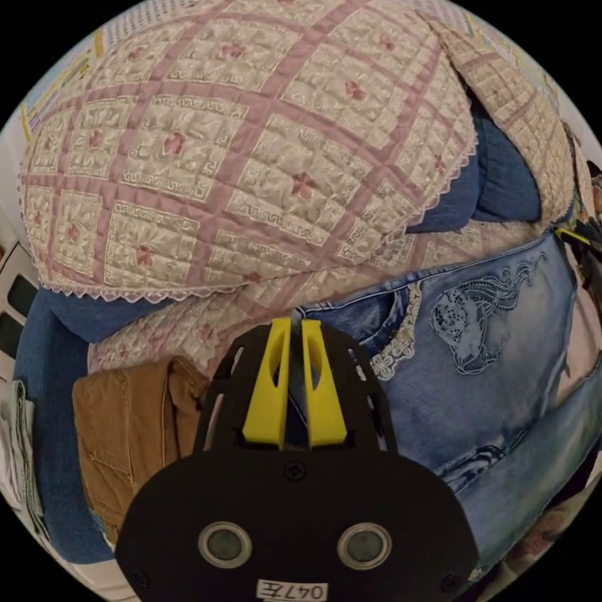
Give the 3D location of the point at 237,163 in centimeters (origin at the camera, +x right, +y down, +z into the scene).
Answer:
(-8.8, -19.5, 23.4)

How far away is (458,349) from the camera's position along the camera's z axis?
269mm

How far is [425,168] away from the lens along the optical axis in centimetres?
26.9

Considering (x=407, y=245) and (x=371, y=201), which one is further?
(x=407, y=245)

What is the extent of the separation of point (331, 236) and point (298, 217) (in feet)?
0.22

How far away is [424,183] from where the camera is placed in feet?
0.93

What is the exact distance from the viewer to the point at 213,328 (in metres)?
0.37

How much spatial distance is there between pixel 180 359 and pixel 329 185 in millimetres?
390

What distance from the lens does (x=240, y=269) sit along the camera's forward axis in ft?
1.13

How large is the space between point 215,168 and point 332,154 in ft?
0.55

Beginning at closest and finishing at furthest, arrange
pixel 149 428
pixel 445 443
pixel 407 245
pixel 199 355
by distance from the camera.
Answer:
1. pixel 445 443
2. pixel 149 428
3. pixel 199 355
4. pixel 407 245

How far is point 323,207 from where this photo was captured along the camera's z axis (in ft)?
0.96

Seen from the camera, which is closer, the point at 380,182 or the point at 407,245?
the point at 380,182

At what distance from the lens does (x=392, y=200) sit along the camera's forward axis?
298 millimetres

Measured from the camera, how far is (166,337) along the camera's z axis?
38.1 centimetres

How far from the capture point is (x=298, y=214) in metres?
0.29

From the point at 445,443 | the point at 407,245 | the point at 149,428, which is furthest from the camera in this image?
the point at 407,245

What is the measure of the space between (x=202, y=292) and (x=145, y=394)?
22.3cm

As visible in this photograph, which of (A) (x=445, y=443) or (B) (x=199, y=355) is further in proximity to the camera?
(B) (x=199, y=355)

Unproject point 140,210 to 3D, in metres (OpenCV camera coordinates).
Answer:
(-0.252, -0.150, 0.232)

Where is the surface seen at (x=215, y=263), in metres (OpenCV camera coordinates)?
(-0.148, -0.066, 0.319)

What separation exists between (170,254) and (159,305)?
168 millimetres

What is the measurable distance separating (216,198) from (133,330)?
42.0 centimetres
